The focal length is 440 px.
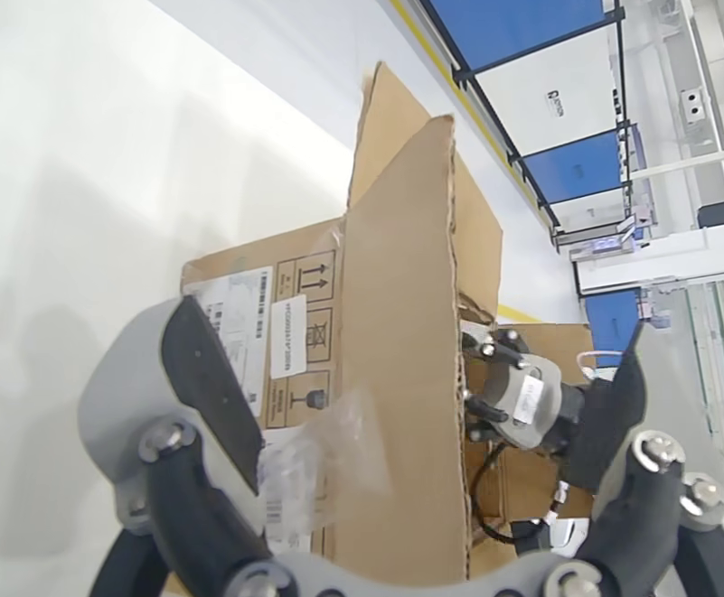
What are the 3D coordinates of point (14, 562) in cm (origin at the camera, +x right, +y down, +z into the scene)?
(-19.3, 14.6, 25.0)

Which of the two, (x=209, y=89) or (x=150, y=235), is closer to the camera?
(x=150, y=235)

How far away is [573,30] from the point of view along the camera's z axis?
100.37 inches

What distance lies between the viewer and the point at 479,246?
0.46 metres

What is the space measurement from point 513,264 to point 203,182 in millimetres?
3737

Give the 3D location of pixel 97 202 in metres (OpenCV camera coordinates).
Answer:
(-0.184, -0.067, 0.322)

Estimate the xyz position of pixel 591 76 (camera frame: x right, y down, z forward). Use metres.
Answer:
(1.640, -1.613, 2.906)

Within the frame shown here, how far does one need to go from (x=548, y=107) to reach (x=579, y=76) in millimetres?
381

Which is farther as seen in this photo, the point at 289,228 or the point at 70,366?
the point at 289,228

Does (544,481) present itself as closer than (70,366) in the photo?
No

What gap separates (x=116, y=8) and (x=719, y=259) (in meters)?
7.51

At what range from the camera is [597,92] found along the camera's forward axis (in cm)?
305.9

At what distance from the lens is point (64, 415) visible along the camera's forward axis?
0.28m

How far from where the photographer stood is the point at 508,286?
11.690 feet

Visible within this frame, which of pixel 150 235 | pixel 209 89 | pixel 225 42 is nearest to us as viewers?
pixel 150 235

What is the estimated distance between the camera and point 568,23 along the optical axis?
2491 millimetres

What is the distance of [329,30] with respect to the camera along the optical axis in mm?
1835

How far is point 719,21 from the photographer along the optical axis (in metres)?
5.78

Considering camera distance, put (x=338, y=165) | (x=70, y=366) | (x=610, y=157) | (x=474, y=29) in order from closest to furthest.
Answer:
(x=70, y=366), (x=338, y=165), (x=474, y=29), (x=610, y=157)

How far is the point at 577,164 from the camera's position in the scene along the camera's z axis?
4.09 metres

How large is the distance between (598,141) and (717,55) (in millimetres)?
4586

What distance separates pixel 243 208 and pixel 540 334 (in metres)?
0.34

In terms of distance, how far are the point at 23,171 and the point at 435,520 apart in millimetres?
316
